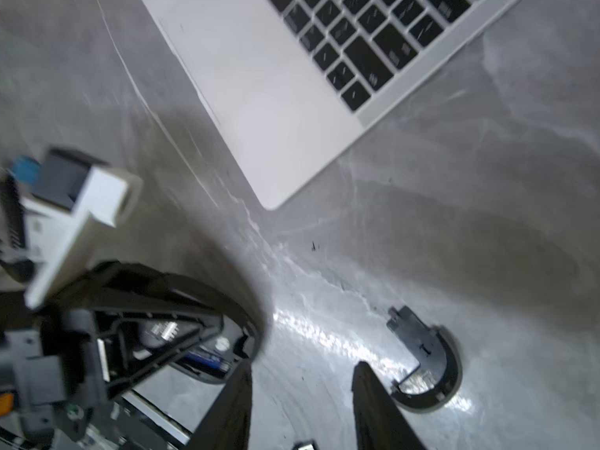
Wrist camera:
Q: Tell me how far into the scene pixel 172,332 sits, measured from the camera. A rough figure will do.
A: Approximately 188 millimeters
Q: How far off is pixel 510,114 from whoever took this picture? A rough figure will do.
A: Approximately 162 millimeters
Q: Of pixel 356,56 and pixel 174,396, is the latter farther from the camera? True or false?
A: True
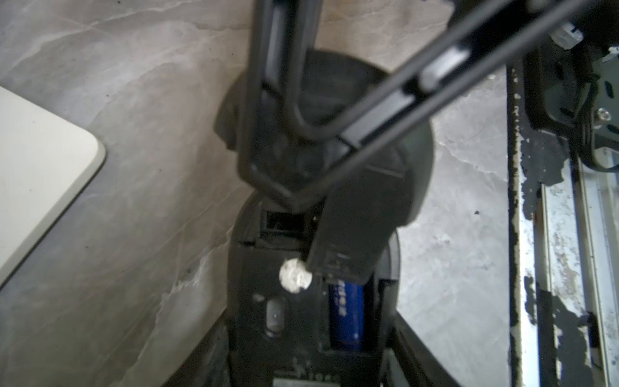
Q: Tell me how far into the scene pixel 533,221 sits, measured from the camera. A rough figure will do.
A: Approximately 134 millimeters
Q: How far off is pixel 64,176 from whoever took this picture? A rough figure will do.
A: Approximately 98 millimeters
Q: Of pixel 139,251 and pixel 363,307, is the latter farther from the camera? True or false?
A: False
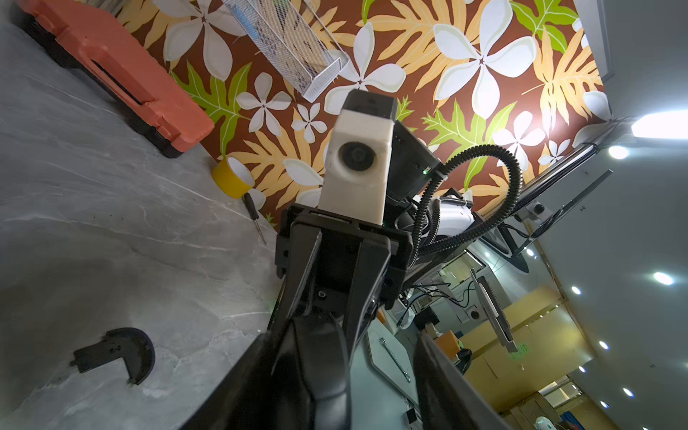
Q: Tell me how far into the scene pixel 202,289 sits, measured from the camera. A rough figure will do.
A: Approximately 358 millimeters
Q: How far off is pixel 196,122 from whoever took this picture? A rough figure will do.
A: Approximately 530 millimeters
Q: Of pixel 58,184 and pixel 541,34, is the latter farther from the camera? True or false?
A: True
